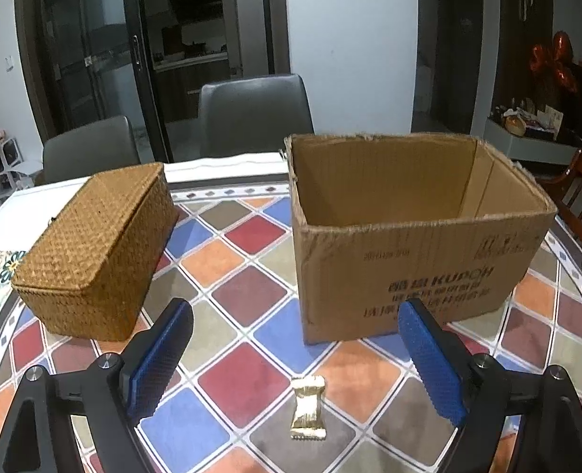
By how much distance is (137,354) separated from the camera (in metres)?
0.075

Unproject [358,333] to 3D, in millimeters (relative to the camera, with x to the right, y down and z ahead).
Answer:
(64, 94, 264)

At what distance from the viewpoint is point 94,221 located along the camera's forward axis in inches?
11.98

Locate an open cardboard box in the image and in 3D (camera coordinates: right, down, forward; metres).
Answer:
[413, 232], at (0.079, -0.002, 0.176)

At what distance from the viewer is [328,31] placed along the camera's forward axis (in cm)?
102.0

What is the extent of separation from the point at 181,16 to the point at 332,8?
2.720m

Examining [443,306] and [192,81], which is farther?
[192,81]

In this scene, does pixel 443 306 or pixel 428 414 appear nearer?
pixel 428 414

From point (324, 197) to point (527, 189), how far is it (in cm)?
22.4

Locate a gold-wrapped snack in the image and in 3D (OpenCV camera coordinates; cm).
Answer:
(308, 410), at (1.5, 14.7, 21.4)

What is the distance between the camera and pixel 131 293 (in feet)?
0.977

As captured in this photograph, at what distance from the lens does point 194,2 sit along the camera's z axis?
241.6cm

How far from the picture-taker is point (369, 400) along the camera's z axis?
0.738 feet

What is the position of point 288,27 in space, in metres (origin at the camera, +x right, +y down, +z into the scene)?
(-0.016, -0.887, 1.009)

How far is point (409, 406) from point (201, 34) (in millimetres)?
3797

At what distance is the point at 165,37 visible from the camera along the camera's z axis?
274.3 cm

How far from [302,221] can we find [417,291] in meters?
0.118

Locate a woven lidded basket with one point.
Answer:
[95, 251]

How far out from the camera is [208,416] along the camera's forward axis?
8.66 inches

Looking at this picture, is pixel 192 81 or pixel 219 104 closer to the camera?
pixel 219 104
